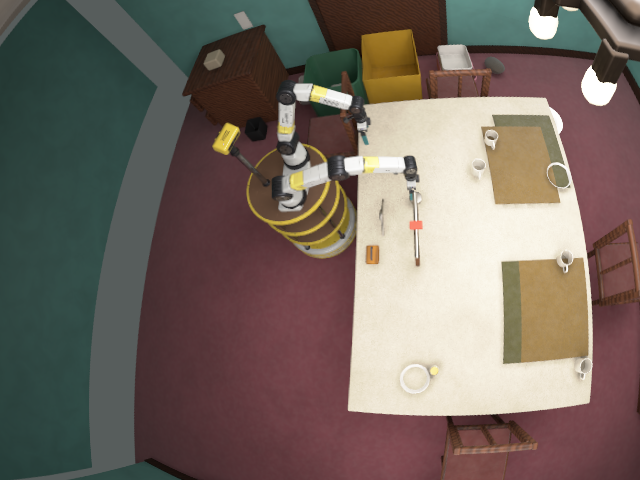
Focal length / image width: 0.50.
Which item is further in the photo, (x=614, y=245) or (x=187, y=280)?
(x=187, y=280)

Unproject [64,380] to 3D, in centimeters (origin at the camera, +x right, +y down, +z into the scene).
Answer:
(-328.6, 180.7, 286.6)

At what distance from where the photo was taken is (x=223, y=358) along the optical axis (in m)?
2.741

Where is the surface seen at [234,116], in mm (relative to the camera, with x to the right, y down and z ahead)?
(-963, -1391, 3307)

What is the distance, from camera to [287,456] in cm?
228.6

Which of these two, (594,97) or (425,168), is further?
(425,168)

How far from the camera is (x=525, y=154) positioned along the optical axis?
1658mm

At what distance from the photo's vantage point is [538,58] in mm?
2606

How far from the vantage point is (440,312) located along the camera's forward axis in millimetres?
1596

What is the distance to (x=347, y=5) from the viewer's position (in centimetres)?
251.7

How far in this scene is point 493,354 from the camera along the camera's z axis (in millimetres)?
1434

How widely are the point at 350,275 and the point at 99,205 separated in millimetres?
3596

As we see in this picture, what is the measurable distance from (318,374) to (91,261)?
3.387 m

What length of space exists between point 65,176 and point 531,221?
482.9 centimetres

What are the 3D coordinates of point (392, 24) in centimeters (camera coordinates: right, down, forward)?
(74.6, -221.6, 268.8)

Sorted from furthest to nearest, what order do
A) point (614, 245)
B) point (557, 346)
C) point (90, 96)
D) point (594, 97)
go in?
point (90, 96)
point (614, 245)
point (557, 346)
point (594, 97)

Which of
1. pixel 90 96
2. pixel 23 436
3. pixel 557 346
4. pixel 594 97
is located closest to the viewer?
pixel 594 97

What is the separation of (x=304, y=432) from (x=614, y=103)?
179.97 inches

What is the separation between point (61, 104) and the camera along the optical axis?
2916 mm

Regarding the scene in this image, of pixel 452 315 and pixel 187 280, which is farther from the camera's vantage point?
pixel 187 280

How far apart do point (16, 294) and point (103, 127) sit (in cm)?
259.6

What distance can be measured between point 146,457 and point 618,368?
15.693 feet

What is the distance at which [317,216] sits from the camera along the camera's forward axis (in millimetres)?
2103
